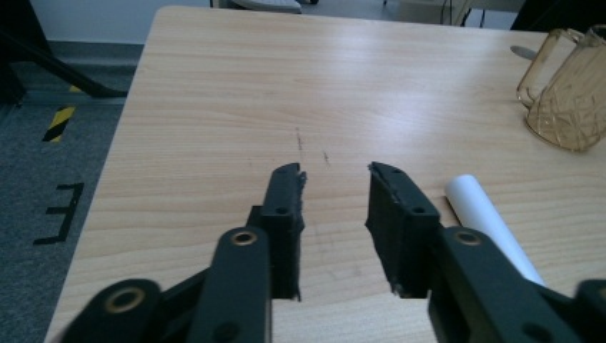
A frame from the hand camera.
Please estimate how far the point at (x=100, y=77) lies from the point at (x=129, y=127). [centimetres] -> 124.4 centimetres
Where along the depth axis is the point at (x=122, y=53), counting from the camera (centimetres)? -> 131.1 centimetres
Of the two, the point at (x=129, y=127) and the point at (x=105, y=270), which one is farther back? -> the point at (x=129, y=127)
how far away is the point at (x=489, y=295) from the point at (x=582, y=197)
[centimetres] -> 31.0 centimetres
